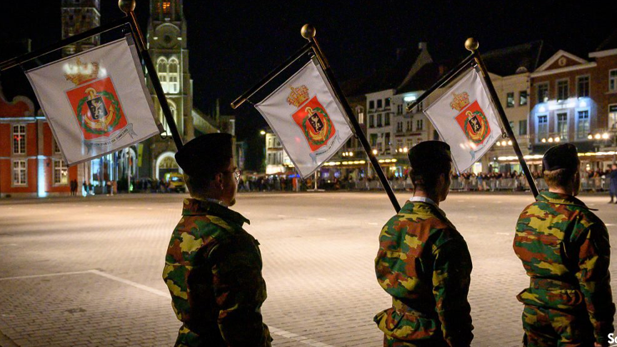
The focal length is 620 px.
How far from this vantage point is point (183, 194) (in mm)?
54375

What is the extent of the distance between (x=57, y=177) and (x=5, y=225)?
1505 inches

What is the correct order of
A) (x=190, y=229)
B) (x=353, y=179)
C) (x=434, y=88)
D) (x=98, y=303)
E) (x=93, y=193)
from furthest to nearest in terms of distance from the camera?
(x=353, y=179) → (x=93, y=193) → (x=98, y=303) → (x=434, y=88) → (x=190, y=229)

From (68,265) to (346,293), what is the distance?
5649 mm

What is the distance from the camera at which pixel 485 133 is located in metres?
6.30

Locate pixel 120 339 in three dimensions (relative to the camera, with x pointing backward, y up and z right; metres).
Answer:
(-6.25, -1.69, -1.91)

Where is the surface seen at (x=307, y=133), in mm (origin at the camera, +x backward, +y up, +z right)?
(-5676, 366, -10)

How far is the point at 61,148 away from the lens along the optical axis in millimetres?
4758

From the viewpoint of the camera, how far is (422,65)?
75125 mm

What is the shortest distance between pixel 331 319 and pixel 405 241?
13.4 ft

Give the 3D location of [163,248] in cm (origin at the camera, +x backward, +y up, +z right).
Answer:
(-1348, -165, -317)

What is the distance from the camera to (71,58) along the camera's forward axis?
16.0 feet

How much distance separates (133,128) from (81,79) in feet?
1.85

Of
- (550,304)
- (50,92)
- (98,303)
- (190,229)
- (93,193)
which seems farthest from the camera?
(93,193)

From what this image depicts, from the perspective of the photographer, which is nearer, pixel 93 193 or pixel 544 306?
pixel 544 306

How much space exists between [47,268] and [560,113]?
50.8 metres

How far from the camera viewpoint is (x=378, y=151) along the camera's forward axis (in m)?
76.2

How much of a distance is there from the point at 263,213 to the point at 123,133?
19.7m

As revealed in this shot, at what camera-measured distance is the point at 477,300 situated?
782 centimetres

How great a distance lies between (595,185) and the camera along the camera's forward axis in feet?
141

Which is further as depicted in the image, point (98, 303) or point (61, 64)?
point (98, 303)

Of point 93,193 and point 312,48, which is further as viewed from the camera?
point 93,193

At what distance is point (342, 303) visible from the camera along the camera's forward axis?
7848 millimetres
